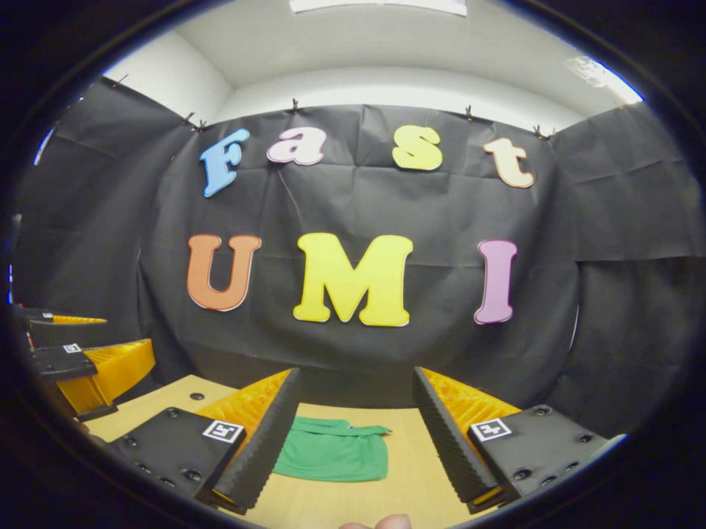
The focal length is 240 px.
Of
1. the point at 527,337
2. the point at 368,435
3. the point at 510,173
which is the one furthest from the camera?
the point at 510,173

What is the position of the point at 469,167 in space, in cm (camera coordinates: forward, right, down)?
(79.2, 46.7, -44.5)

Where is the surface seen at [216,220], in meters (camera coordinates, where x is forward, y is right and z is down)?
(0.767, -0.513, -0.193)

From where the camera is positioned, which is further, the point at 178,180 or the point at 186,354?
the point at 178,180

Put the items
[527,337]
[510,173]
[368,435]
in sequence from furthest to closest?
[510,173]
[527,337]
[368,435]

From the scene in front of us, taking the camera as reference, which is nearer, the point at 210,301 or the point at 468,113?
the point at 210,301

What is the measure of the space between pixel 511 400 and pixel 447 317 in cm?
53.2

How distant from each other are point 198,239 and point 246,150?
468mm

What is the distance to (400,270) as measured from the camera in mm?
716

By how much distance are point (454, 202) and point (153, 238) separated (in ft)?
4.052

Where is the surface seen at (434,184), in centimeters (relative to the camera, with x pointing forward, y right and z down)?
(78.1, 29.9, -33.3)

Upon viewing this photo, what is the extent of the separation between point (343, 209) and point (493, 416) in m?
0.757

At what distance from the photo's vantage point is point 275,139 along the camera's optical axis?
0.826 m

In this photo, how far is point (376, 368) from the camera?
0.665 metres

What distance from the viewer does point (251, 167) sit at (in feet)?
2.633

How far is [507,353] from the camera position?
0.647 m

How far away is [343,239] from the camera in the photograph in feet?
2.442

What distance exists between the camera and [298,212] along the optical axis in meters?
0.757

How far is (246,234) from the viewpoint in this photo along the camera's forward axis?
0.754 metres

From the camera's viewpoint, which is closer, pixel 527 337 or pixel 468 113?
pixel 527 337

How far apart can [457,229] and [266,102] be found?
48.30 inches

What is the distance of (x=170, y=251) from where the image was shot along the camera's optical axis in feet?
2.433

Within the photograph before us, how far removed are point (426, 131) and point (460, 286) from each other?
0.755m
